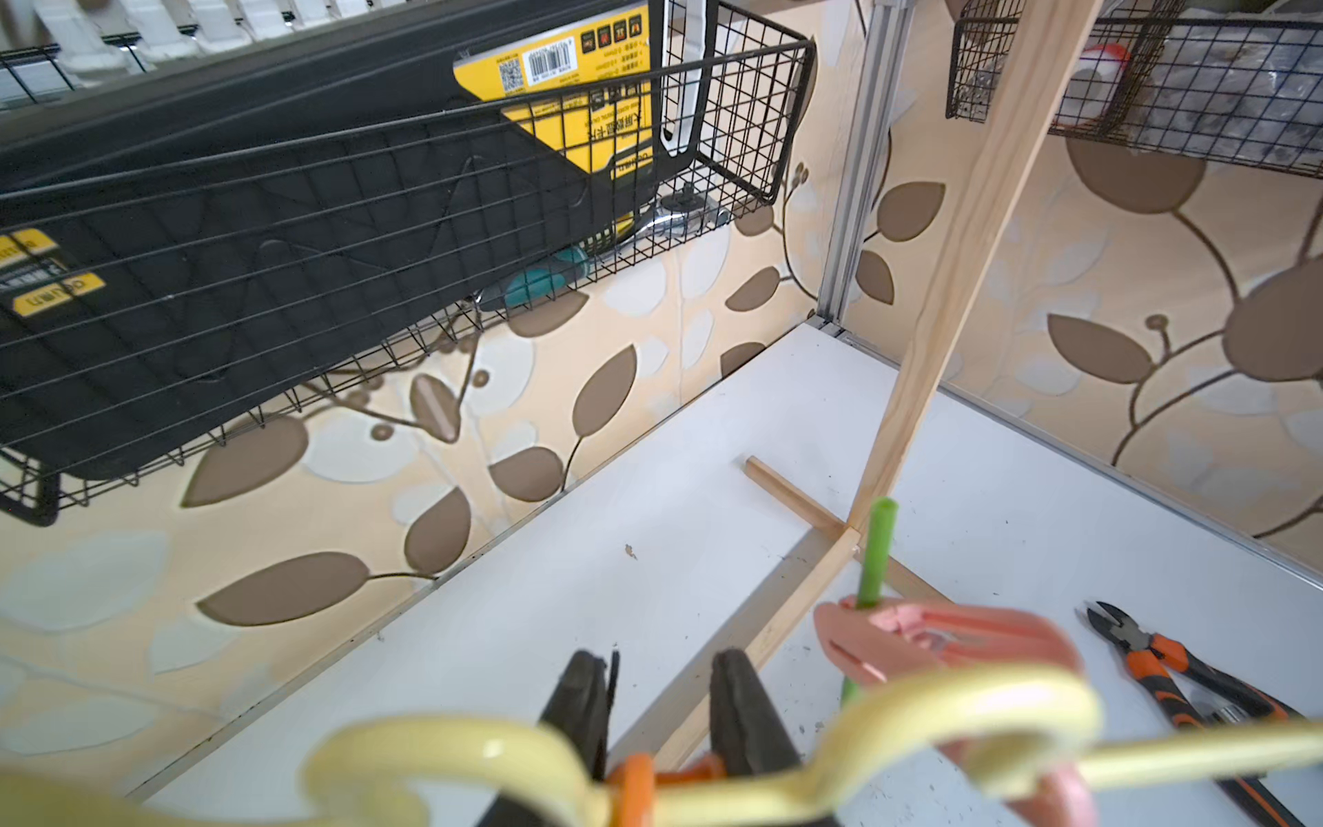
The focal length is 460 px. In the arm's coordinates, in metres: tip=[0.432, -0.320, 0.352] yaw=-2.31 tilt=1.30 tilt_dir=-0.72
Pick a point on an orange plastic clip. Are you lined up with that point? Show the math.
Orange plastic clip: pixel (634, 788)
Spot straight below the gripper: below the picture
Offset right in the picture ≈ -0.002 m
Offset up in the picture ≈ -0.021 m (as if seen from straight overhead; perspective puts the point's pixel above the landing spot)
Picture right, in the arm's axes = (cos(yaw), sin(yaw)) = (cos(-2.31), sin(-2.31)) = (-0.674, -0.739)
Picture up, in the arm's axes = (-sin(yaw), cos(yaw)) = (0.739, -0.674)
Move = offset right * picture right + offset up * picture up = -0.002 * (-0.674, -0.739) + (-0.021) * (0.739, -0.674) = (-0.014, 0.016) m
Target = tip + move = (0.432, -0.320) + (-0.014, 0.016) = (0.418, -0.304) m
Distance to move = sqrt((-0.014)^2 + 0.016^2) = 0.021 m
Lined up (within 0.02 m)? 0.021 >= 0.02, so no
